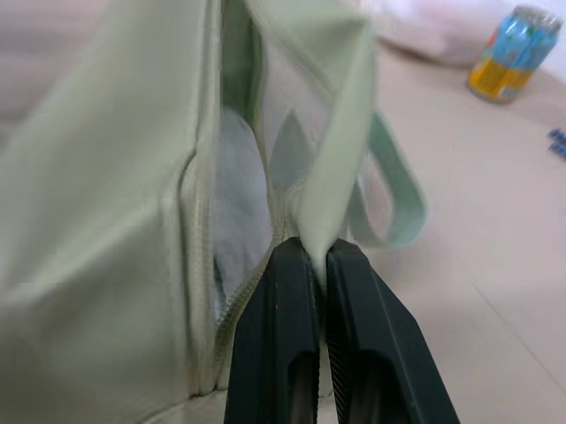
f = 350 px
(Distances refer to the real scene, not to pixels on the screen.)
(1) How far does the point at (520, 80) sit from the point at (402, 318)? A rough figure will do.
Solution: Roughly 0.46 m in a straight line.
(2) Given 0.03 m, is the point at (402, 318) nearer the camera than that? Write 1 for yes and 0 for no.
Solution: 0
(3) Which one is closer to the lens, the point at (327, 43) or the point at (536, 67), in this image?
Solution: The point at (327, 43) is nearer.
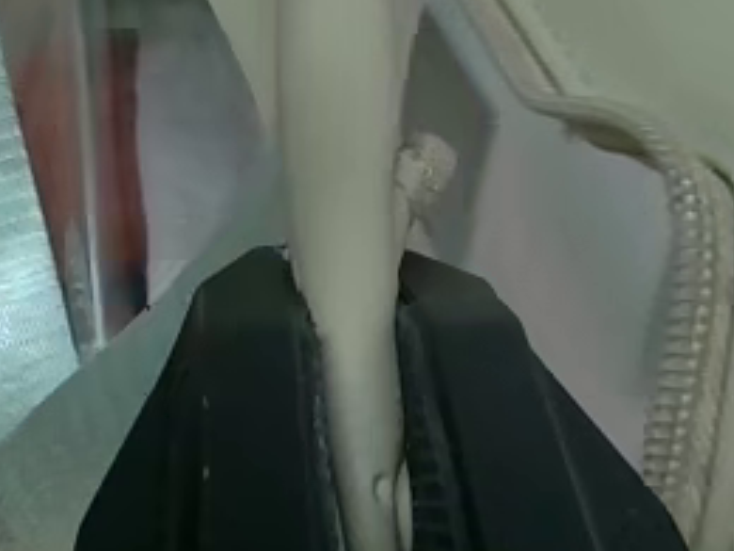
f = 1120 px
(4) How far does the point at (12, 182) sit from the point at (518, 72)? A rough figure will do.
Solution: Roughly 0.10 m in a straight line.
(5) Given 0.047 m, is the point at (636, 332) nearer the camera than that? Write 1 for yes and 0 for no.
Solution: 0
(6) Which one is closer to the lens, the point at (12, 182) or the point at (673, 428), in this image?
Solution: The point at (673, 428) is nearer.
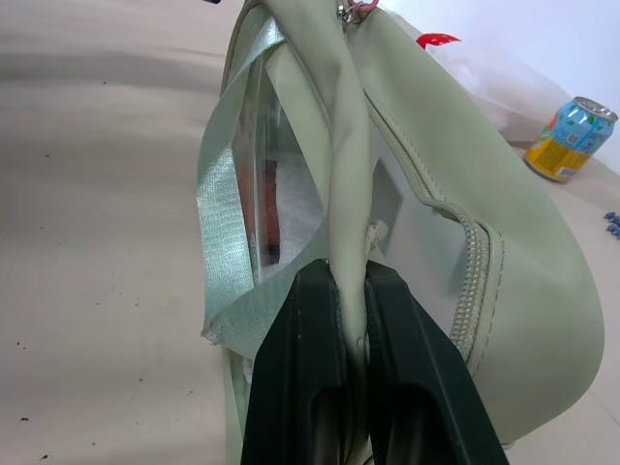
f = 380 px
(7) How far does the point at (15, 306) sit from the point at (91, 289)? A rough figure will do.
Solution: Roughly 0.04 m in a straight line.
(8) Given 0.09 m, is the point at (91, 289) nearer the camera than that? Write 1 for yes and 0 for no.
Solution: 0
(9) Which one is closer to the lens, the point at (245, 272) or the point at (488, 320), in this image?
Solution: The point at (488, 320) is nearer.
